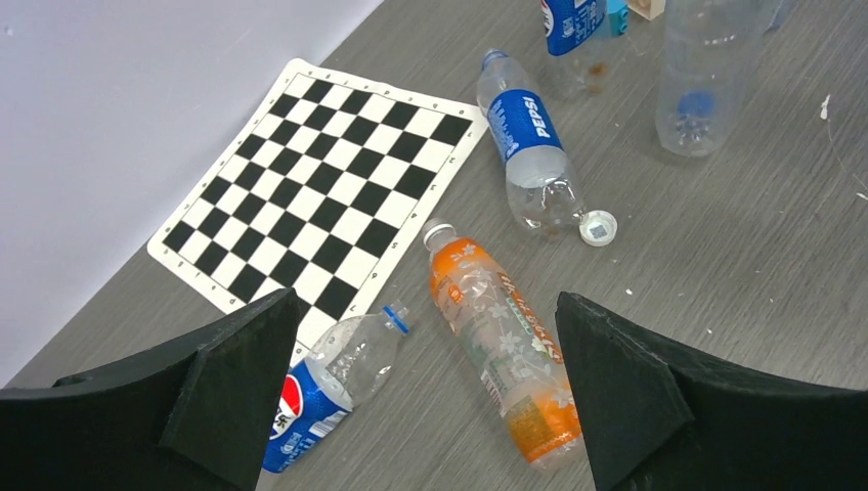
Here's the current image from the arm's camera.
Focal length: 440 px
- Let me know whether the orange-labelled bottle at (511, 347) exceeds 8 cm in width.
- no
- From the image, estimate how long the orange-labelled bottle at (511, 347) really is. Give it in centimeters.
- roughly 21.5 cm
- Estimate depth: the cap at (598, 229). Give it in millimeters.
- roughly 382 mm
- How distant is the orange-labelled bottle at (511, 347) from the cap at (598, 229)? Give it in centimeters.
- roughly 14.4 cm
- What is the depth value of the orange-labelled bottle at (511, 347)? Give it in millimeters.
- roughly 305 mm
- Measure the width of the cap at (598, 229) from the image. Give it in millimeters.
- roughly 31 mm
